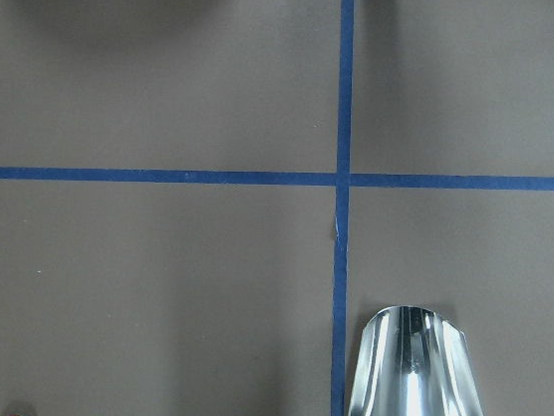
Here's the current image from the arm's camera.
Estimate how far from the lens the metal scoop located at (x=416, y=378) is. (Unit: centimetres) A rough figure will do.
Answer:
32 cm
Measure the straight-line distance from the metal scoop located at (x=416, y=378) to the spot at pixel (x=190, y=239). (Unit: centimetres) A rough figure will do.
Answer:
20 cm
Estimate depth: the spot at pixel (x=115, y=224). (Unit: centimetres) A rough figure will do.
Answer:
37 cm
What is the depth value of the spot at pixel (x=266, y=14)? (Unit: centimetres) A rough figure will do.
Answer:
37 cm
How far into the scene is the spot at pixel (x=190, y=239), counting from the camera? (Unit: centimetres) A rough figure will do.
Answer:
37 cm
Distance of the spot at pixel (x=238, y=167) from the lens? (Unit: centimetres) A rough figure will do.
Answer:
36 cm
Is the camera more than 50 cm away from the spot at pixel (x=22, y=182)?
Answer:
Nope
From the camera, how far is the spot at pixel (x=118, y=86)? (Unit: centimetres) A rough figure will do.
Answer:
38 cm
